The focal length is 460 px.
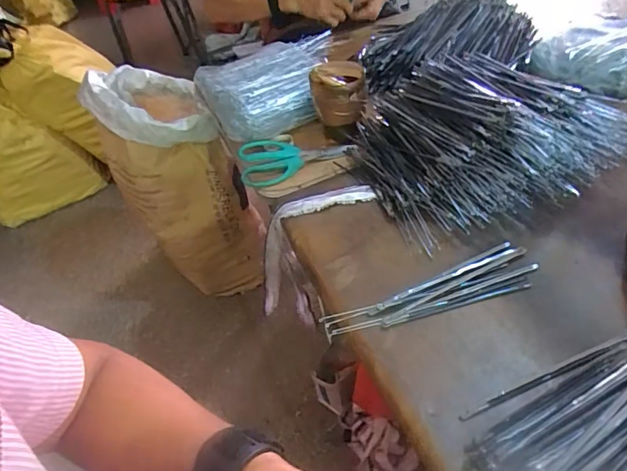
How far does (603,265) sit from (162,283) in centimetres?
123.4

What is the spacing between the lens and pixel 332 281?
0.555m

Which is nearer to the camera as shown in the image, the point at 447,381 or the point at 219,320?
the point at 447,381

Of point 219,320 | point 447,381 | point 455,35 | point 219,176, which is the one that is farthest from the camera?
point 219,320

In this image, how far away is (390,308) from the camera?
504 mm

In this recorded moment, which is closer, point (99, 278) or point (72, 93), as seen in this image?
point (72, 93)

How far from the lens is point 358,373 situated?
0.880m

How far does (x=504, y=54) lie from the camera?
0.820 metres

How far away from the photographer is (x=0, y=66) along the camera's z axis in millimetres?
1407

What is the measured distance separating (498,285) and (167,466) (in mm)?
374

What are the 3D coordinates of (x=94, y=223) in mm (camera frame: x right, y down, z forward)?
(-762, -41, 1698)

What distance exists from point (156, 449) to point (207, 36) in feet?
6.890

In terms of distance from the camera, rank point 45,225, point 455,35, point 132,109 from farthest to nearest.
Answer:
point 45,225 → point 132,109 → point 455,35

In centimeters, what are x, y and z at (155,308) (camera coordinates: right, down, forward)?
(-46.6, 21.8, 142.8)

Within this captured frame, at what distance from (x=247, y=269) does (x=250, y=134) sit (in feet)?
2.077

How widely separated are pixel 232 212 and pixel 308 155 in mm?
494

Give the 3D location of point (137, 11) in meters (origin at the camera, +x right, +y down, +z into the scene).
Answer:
(-0.888, -1.133, 2.442)

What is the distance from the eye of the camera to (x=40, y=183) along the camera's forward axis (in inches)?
62.93

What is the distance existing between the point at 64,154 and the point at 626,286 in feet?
5.307

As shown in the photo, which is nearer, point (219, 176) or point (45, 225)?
point (219, 176)

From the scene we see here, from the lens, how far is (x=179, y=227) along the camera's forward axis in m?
1.185

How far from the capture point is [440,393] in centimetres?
43.2

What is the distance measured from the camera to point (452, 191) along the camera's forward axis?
1.899 feet
